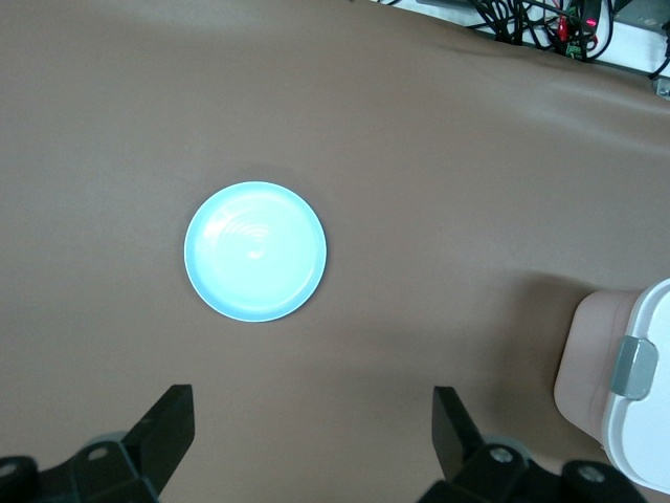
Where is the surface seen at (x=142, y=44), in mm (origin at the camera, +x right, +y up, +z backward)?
(-267, 289, -551)

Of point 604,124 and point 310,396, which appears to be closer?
point 310,396

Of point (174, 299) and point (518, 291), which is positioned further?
point (518, 291)

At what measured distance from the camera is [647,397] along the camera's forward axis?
1.430 feet

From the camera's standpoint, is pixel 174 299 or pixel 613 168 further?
pixel 613 168

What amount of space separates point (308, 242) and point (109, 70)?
35.7 centimetres

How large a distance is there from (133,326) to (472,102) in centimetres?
56.9

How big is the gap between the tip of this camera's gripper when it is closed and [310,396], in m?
0.41

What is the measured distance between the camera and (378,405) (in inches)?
22.19

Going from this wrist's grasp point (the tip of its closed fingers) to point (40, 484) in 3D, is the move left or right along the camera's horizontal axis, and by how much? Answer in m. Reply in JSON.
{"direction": "left", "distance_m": 0.063}

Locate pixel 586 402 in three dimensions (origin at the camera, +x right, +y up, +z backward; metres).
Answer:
(0.308, -0.182, -0.498)

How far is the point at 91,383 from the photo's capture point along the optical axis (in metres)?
0.53

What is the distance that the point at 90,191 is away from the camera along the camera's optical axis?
1.767 feet

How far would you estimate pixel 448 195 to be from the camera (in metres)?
0.58

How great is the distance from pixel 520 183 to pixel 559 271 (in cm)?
14.1

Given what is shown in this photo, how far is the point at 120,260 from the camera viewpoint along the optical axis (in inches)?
21.23

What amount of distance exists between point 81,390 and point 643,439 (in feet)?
2.21

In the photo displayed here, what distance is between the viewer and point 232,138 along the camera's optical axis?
558 mm

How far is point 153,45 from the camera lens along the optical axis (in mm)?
552

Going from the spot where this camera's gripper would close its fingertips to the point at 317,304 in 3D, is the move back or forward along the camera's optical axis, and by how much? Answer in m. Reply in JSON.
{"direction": "forward", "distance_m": 0.396}

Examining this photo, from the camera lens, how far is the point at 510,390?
0.58 meters

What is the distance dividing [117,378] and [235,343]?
0.16 m

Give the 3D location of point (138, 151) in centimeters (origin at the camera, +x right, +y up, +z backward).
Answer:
(-27.0, 14.1, -54.6)

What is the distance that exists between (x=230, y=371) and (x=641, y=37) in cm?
80.1

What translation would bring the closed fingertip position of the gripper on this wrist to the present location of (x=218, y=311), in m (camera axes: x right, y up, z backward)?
(-0.148, -0.011, -0.369)
